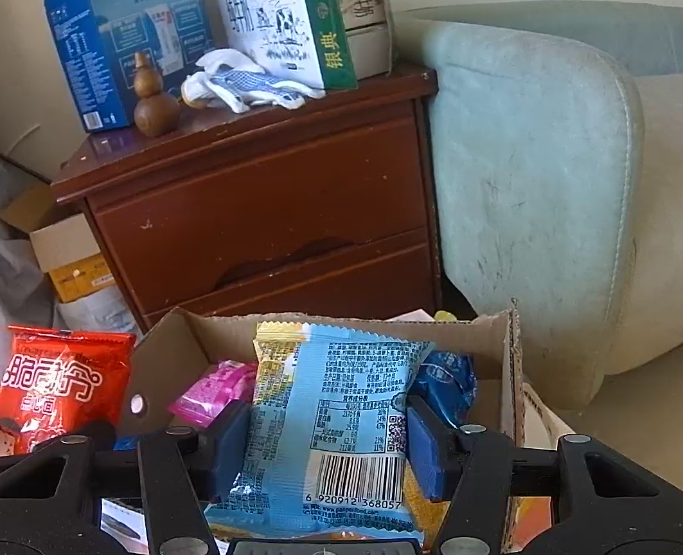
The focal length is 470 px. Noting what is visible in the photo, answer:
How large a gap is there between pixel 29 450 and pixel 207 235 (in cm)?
42.6

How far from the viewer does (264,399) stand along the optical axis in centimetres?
13.7

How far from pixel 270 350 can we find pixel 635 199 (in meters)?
0.349

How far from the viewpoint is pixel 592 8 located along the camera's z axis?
891 mm

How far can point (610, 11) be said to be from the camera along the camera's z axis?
895 mm

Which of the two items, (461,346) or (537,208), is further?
(537,208)

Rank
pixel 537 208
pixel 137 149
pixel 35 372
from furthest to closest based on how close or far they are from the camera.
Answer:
pixel 137 149 → pixel 537 208 → pixel 35 372

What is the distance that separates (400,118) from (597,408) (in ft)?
1.723

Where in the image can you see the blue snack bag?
(332, 428)

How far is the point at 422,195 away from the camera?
0.651 m

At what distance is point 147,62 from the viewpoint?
492mm

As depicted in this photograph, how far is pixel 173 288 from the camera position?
0.612 meters

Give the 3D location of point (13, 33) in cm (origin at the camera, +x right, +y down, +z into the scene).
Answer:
(-62.7, -48.0, 67.9)

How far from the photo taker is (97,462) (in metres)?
0.080

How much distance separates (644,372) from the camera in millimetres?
689

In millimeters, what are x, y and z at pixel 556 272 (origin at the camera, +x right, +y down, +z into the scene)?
(205, -5, 428)

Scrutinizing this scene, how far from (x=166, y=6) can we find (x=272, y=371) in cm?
71.8

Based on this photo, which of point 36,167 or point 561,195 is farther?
point 36,167
